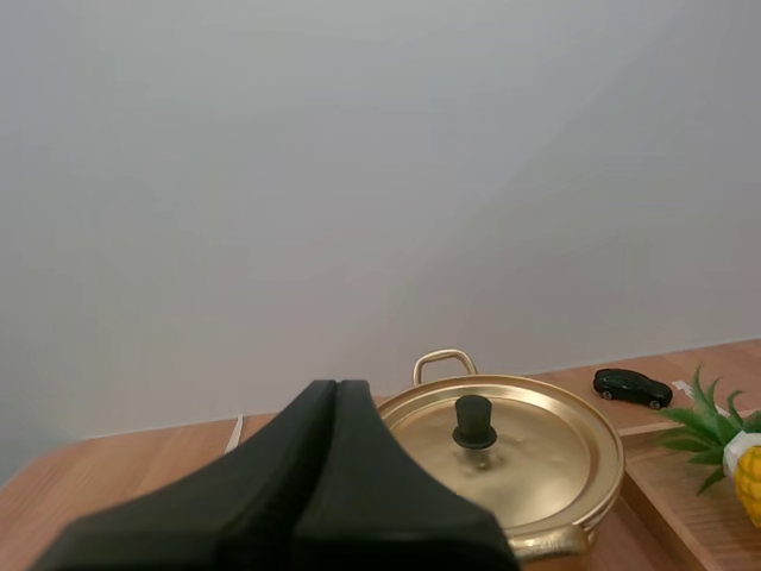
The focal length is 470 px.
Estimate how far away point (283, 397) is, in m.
0.513
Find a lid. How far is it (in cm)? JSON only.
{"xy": [514, 443], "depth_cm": 29.1}
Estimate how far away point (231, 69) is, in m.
0.410
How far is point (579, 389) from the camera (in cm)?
48.0
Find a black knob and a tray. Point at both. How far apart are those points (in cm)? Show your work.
Black knob: pixel (473, 433), depth ≈ 29.0 cm
Tray: pixel (704, 532), depth ≈ 28.9 cm
Offset across the image ≈ 15.8 cm
Depth offset = 29.0 - 28.9 = 0.1 cm
Total distance = √(offset across the image² + depth offset²) = √(15.8² + 0.1²) = 15.8 cm
